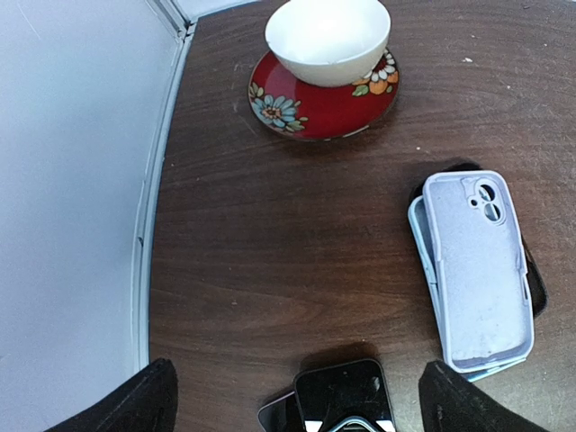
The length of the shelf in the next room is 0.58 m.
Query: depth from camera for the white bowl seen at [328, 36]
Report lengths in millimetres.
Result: 280 mm
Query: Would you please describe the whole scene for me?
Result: A dark brown wooden surface holds a white bowl on a red floral dish near the top, with a stack of phone cases to the right. Black, phone-like items lie near the bottom, between two dark gripper fingers. A pale, whitish panel runs along the left side.
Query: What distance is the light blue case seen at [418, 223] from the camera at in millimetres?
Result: 225 mm
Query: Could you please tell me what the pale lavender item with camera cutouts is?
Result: A phone case.
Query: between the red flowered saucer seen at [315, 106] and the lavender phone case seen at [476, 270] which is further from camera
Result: the red flowered saucer
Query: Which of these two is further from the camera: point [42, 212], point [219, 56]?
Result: point [219, 56]
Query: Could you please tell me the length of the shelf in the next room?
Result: The shelf in the next room is 0.58 m long.
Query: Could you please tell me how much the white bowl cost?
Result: I'm sorry, but the photo doesn't show what the bowl cost, so I can't tell.
